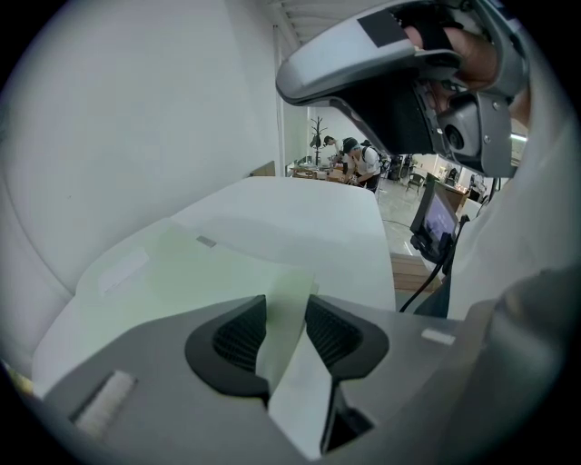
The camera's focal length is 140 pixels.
Taking the spot at x=183, y=212 as the reference, the spot at x=233, y=136 is farther away by 0.31 m.
Between the spot at x=324, y=176 and the spot at x=207, y=162, the nearer to the camera turns out to be the spot at x=207, y=162.
From the viewpoint of this photo, the spot at x=409, y=218 is 2.14 m away.
Of the spot at x=341, y=130 and the spot at x=381, y=202, the one in front from the camera's view is the spot at x=381, y=202.
From the spot at x=324, y=176 to the spot at x=409, y=218 it is 2.16 m.
